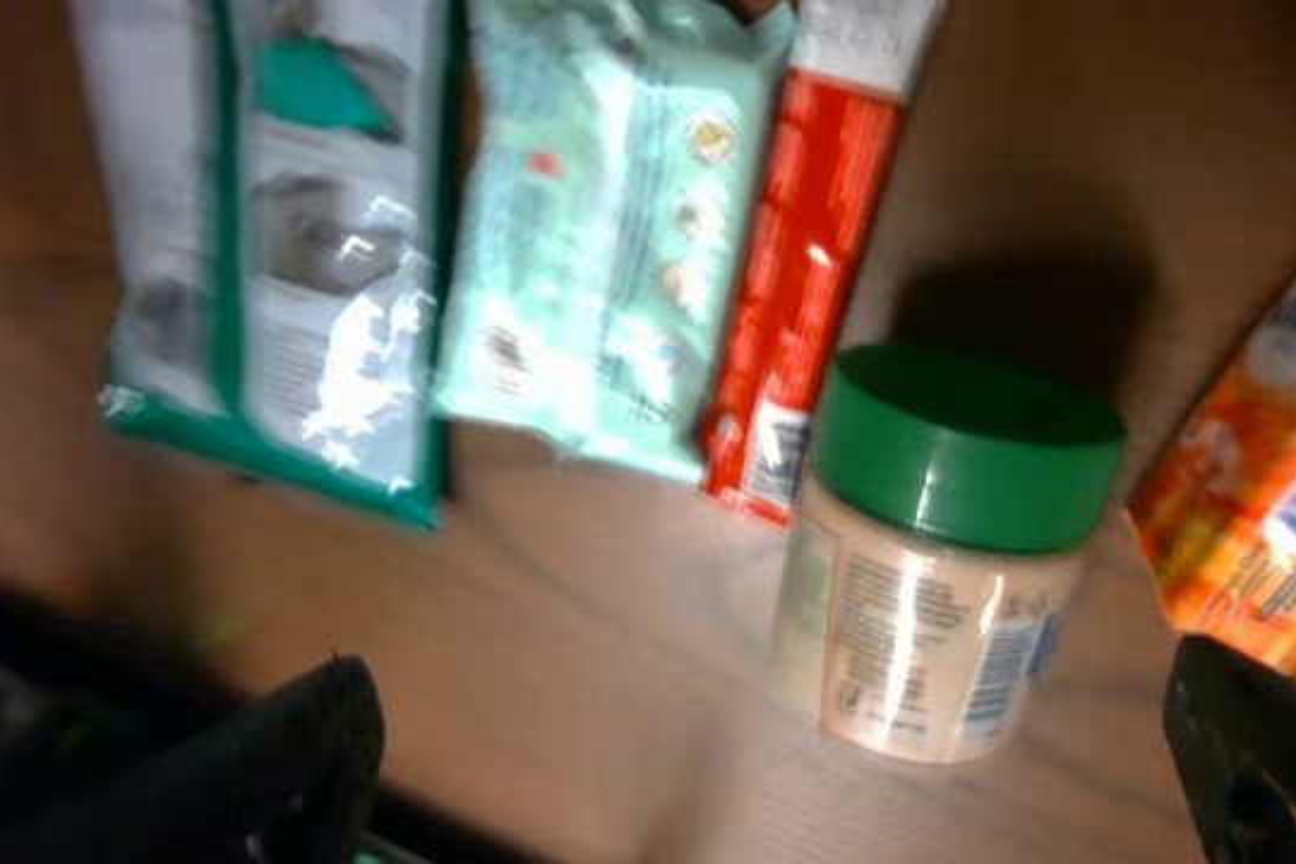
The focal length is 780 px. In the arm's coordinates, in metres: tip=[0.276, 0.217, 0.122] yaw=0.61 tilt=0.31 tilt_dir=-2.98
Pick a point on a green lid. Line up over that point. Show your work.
Green lid: at (968, 452)
Going straight down, the gripper lands at: (853, 505)
Error right in the image ≈ 0.022 m
Error up in the image ≈ 0.014 m
Image right, in the arm's axes = (cos(yaw), sin(yaw)) = (cos(0.61), sin(0.61)) = (0.820, 0.573)
Image up, in the arm's axes = (-sin(yaw), cos(yaw)) = (-0.573, 0.820)
Move = error right × image right + error up × image up = 0.022 × (0.820, 0.573) + 0.014 × (-0.573, 0.820) = (0.010, 0.024) m
New position = tip + move = (0.276, 0.217) + (0.010, 0.024) = (0.286, 0.241) m
Length of the move = √(0.010² + 0.024²) = 0.026 m
Lined up before the move (within 0.02 m)? 0.026 ≥ 0.02, so no
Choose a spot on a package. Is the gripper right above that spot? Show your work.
Package: at (632, 82)
Going straight down, the gripper lands at: (853, 505)
Error right in the image ≈ -0.062 m
Error up in the image ≈ 0.086 m
Image right, in the arm's axes = (cos(yaw), sin(yaw)) = (cos(0.61), sin(0.61)) = (0.820, 0.573)
Image up, in the arm's axes = (-sin(yaw), cos(yaw)) = (-0.573, 0.820)
Move = error right × image right + error up × image up = -0.062 × (0.820, 0.573) + 0.086 × (-0.573, 0.820) = (-0.100, 0.035) m
New position = tip + move = (0.276, 0.217) + (-0.100, 0.035) = (0.176, 0.252) m
Length of the move = √((-0.100)² + 0.035²) = 0.106 m
Lined up (within 0.02 m)? 0.106 ≥ 0.02, so no
